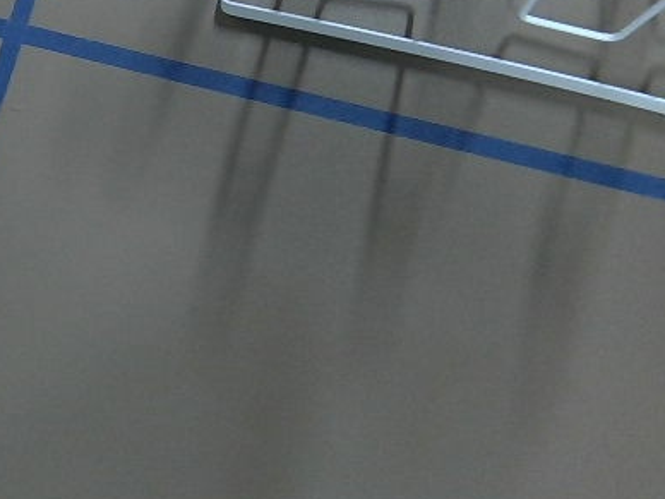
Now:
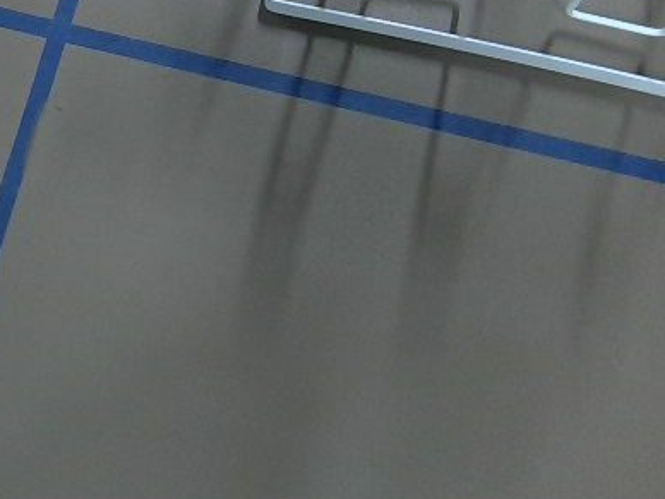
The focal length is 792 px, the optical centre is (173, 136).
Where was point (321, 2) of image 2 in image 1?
[277, 5]
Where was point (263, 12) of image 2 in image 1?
[219, 15]
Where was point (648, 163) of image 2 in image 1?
[599, 167]
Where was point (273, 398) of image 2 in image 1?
[224, 401]
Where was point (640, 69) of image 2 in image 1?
[593, 74]
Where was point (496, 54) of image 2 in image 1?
[447, 57]
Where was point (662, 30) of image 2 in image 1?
[614, 35]
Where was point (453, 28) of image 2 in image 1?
[408, 31]
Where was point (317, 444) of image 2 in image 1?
[268, 447]
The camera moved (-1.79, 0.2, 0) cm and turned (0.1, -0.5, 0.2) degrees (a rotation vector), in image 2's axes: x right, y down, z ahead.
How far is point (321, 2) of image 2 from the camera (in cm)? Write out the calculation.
In image 1: (277, 5)
Lens distortion: small
Corrected for the turn = (277, 5) rotated by (-0.1, 0.5, -0.2) degrees = (284, 6)
Parallax in x = 284 − 321 = -37 px
Pixels from centre = 284 − 173 = 111 px
Depth = (focal length × move right − pixels from centre × move ahead) ÷ parallax = (792 × (-1.79) − 111 × 0) ÷ (-37) = (-1417.68 − 0) ÷ (-37) = -1417.68 ÷ (-37) = 38.3 cm
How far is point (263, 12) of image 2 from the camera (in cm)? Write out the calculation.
In image 1: (219, 15)
Lens distortion: small
Corrected for the turn = (219, 15) rotated by (-0.1, 0.5, -0.2) degrees = (226, 16)
Parallax in x = 226 − 263 = -37 px
Pixels from centre = 226 − 173 = 53 px
Depth = (focal length × move right − pixels from centre × move ahead) ÷ parallax = (792 × (-1.79) − 53 × 0) ÷ (-37) = (-1417.68 − 0) ÷ (-37) = -1417.68 ÷ (-37) = 38.3 cm
